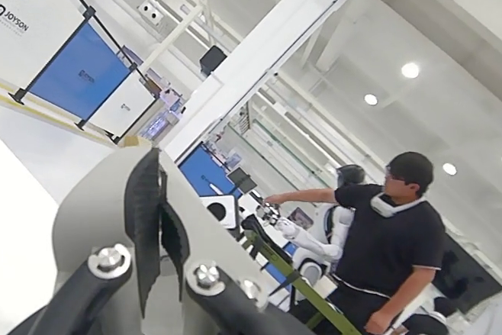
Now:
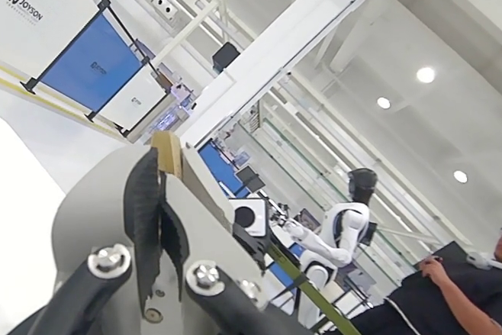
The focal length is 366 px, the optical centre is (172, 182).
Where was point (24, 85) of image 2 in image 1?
[13, 95]
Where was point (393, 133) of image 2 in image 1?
[381, 129]
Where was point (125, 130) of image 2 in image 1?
[116, 137]
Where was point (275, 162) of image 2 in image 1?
[266, 163]
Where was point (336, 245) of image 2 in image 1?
[327, 241]
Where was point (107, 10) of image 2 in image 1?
[92, 18]
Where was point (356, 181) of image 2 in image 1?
[345, 177]
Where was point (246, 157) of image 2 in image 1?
[237, 159]
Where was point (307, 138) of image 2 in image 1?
[297, 137]
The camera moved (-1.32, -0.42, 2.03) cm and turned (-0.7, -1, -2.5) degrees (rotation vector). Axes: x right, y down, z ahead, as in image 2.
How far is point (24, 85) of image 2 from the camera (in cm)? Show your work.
Match in image 1: (13, 95)
Lens distortion: small
Corrected for the turn = (13, 95) rotated by (0.7, 1, 2.5) degrees = (24, 84)
Disparity in y = 84 - 85 = -1 px, too small to triangulate
Estimated depth ~ 345.9 cm
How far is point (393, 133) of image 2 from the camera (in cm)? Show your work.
Match in image 1: (381, 129)
Lens distortion: small
Corrected for the turn = (381, 129) rotated by (0.7, 1, 2.5) degrees = (392, 133)
Disparity in x = 392 - 393 = -1 px, too small to triangulate
Estimated depth ~ 588.3 cm
